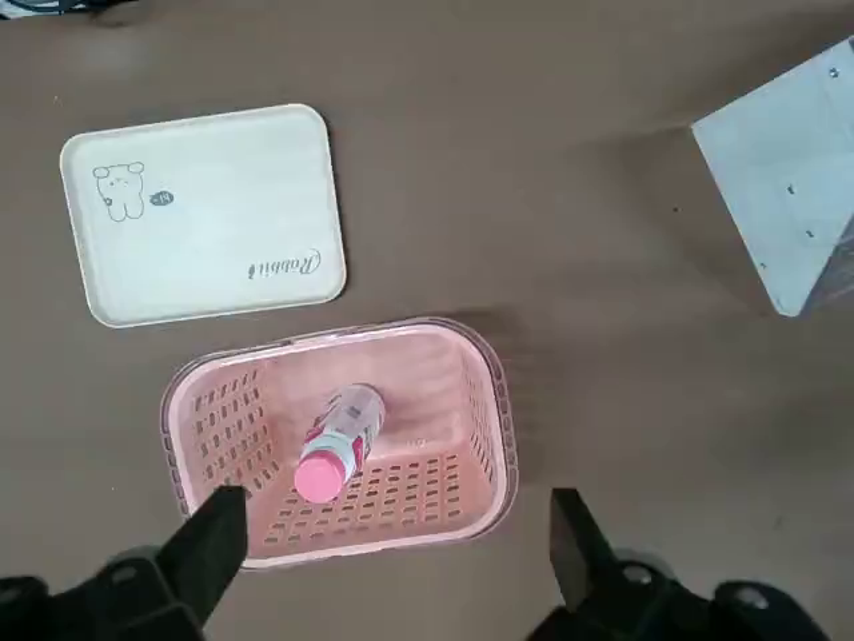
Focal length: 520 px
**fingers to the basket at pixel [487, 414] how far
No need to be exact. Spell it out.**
Twenty-nine centimetres

